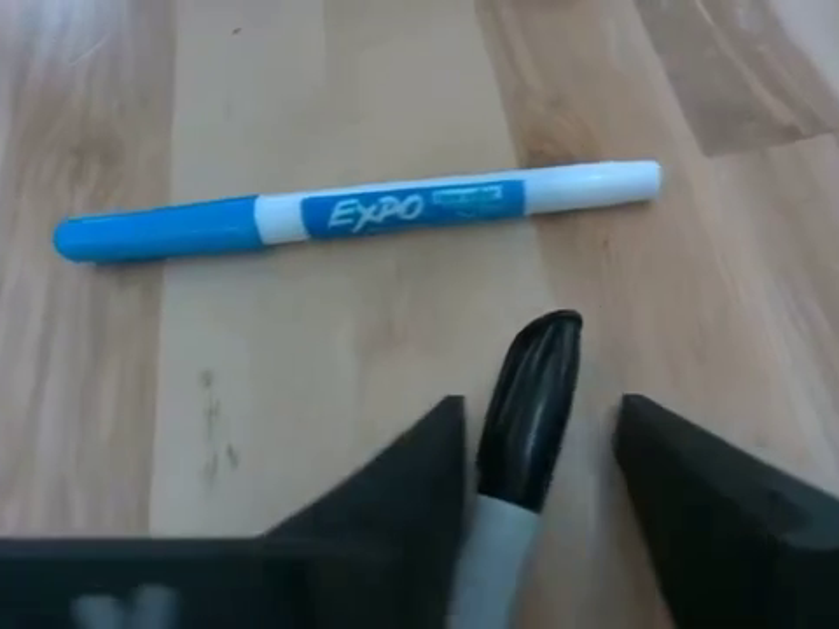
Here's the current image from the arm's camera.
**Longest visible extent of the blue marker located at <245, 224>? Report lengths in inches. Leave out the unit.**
4.2

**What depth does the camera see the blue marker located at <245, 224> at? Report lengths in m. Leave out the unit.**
0.096

